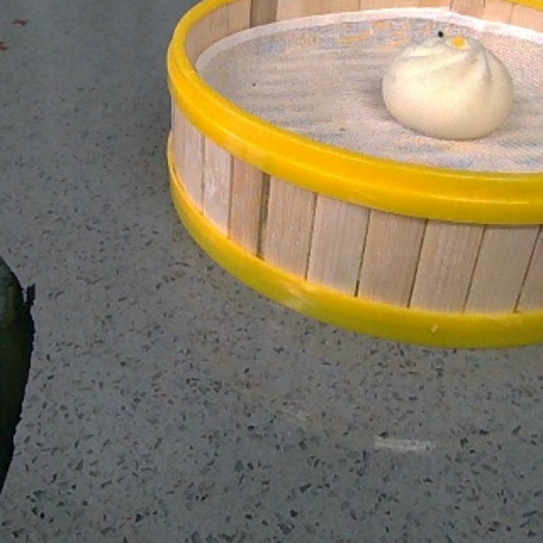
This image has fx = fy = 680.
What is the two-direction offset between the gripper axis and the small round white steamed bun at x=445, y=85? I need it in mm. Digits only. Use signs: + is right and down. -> [77, 43]
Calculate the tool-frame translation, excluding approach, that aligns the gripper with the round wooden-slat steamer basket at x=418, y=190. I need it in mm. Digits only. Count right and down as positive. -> [42, 35]
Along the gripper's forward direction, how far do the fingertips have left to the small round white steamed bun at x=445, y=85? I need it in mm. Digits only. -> 194
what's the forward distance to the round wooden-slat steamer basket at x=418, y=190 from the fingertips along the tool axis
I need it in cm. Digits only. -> 9.5
